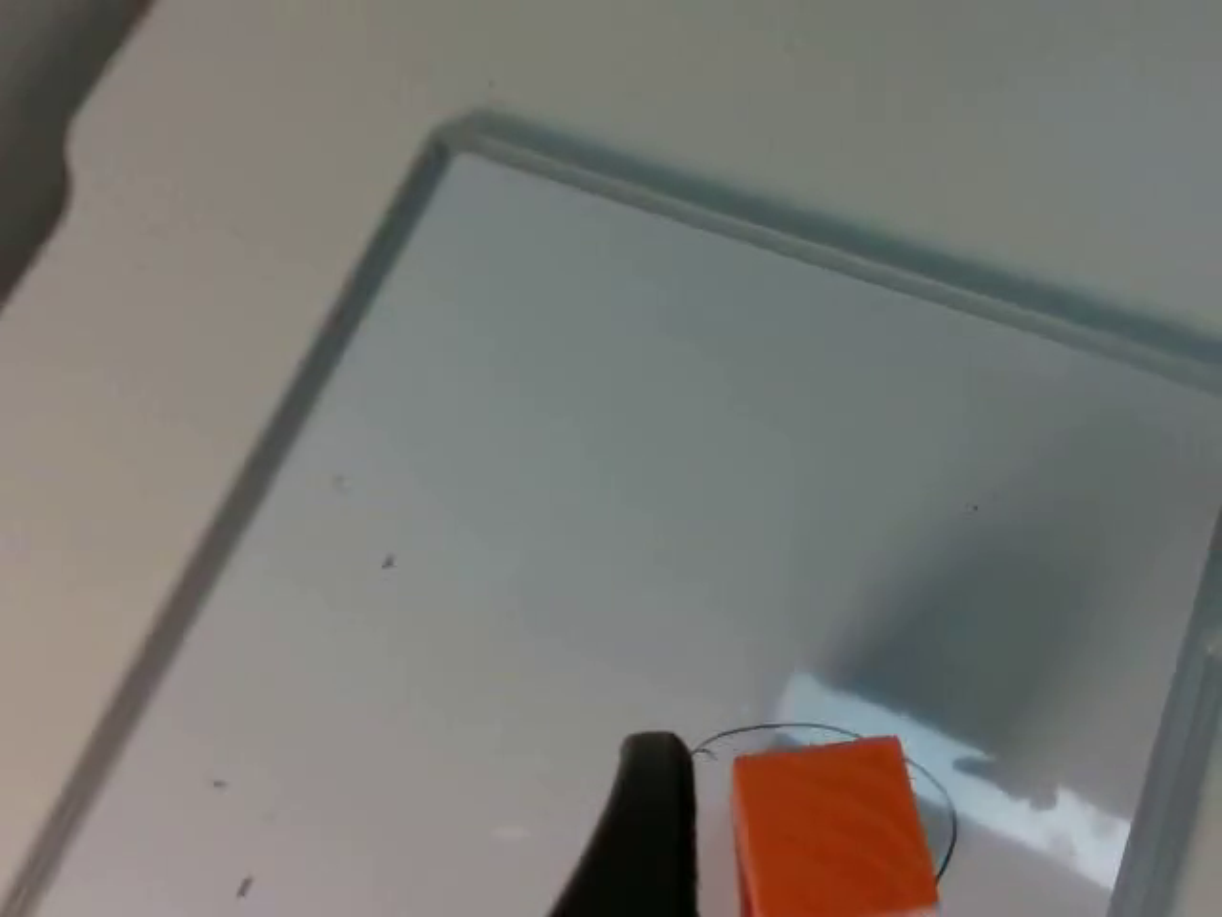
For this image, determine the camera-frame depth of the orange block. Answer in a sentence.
Looking through the camera, the orange block is about 34.6 centimetres away.
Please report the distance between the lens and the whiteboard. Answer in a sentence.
The distance from the camera to the whiteboard is 50.0 centimetres.
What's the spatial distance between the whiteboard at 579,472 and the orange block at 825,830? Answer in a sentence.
Measured in 3D, the distance from the whiteboard at 579,472 to the orange block at 825,830 is 20.2 centimetres.
